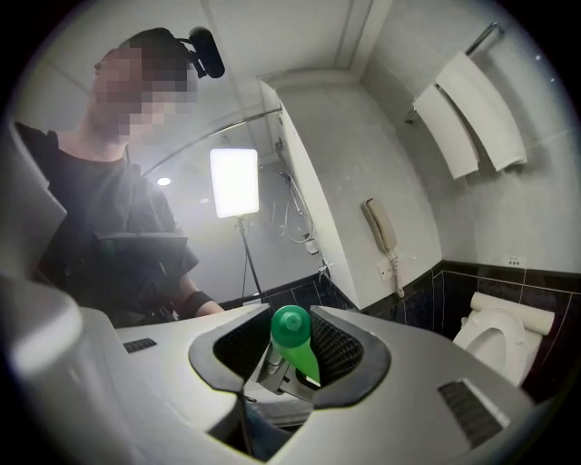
> what depth is the spot at <392, 186> at
Report lengths in centimeters.
54.2
> How much extra distance from the camera does the spot at <181, 155> have compared with the spot at <369, 292>, in centimeters?
29.4
> In this picture, how far from the camera is the spot at <347, 295>, in centimeters?
66.2
> Would you say the spot at <282, 324> or the spot at <355, 266> is farther from the camera?
spot at <355, 266>
> Give me the range from the camera to the spot at <292, 309>. Report lengths in centimeters.
8.9
> Length of the straight line joining the spot at <347, 295> and the spot at <282, 324>, in centimeters?
69.9
> how far between the spot at <181, 155> and the spot at <392, 186>
Report lengths in centimeters.
142.5
